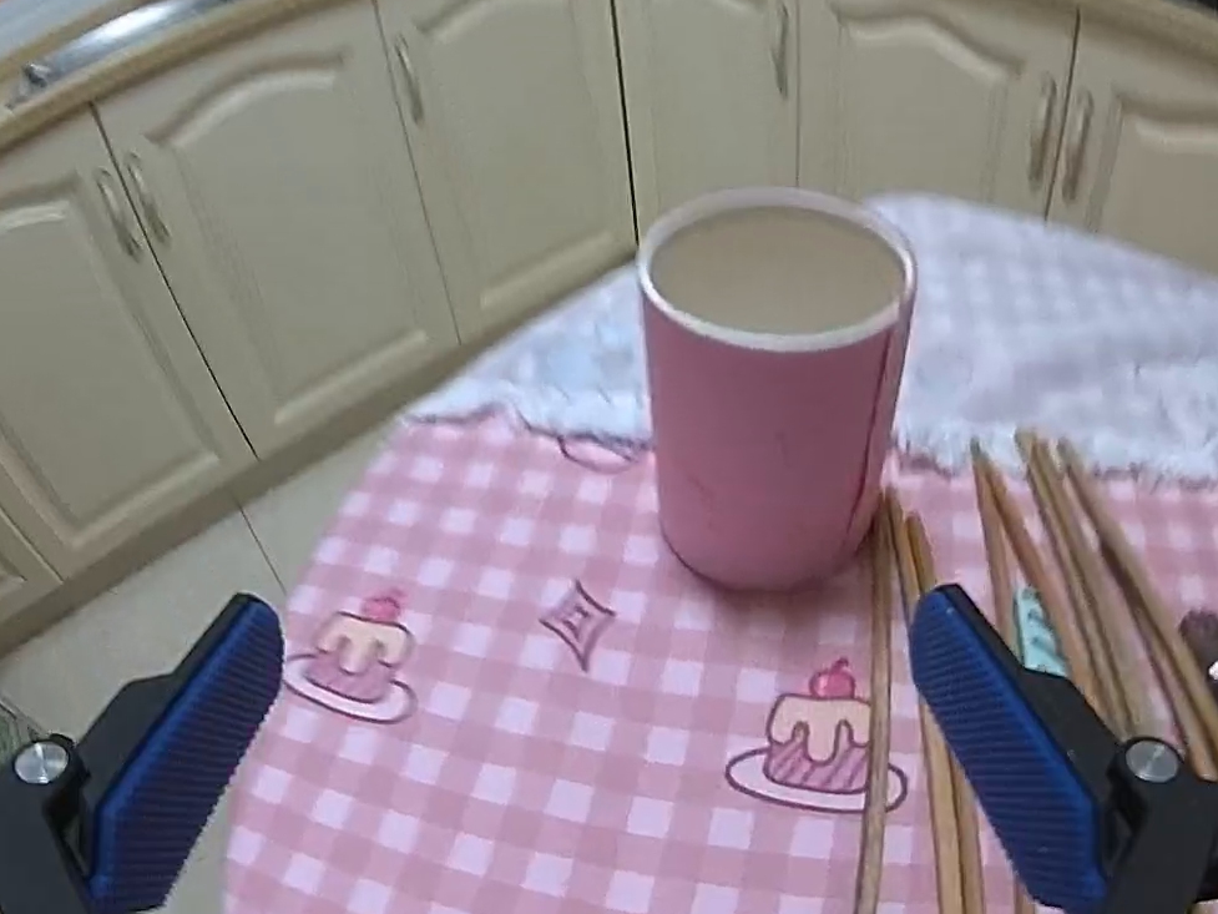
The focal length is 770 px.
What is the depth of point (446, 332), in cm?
137.5
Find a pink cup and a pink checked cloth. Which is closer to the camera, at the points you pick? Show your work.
Pink cup: at (776, 298), depth ≈ 24.8 cm
Pink checked cloth: at (513, 827), depth ≈ 20.0 cm
Comparison: 20.0 < 24.8
Closer: pink checked cloth
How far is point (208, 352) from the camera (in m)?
1.082
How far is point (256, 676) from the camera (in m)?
0.101
